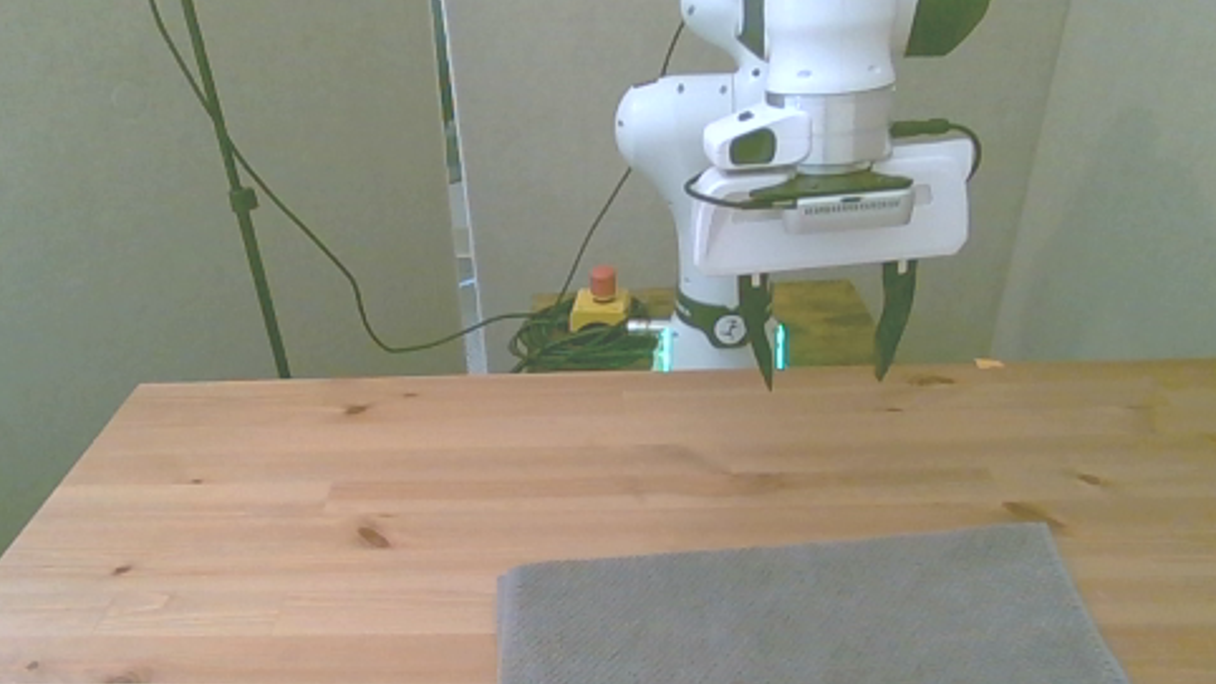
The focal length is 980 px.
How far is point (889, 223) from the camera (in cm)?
70.0
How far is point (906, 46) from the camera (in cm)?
71.2
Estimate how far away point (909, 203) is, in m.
0.69
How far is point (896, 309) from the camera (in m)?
0.74
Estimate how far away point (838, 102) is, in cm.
63.6
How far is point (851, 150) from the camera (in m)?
0.65
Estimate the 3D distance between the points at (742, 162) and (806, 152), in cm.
4.2
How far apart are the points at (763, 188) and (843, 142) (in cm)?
6.1
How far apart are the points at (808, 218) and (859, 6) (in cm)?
14.3
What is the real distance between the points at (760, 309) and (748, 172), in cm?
11.0
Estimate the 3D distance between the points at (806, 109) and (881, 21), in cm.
6.8
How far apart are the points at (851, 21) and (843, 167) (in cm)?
9.1
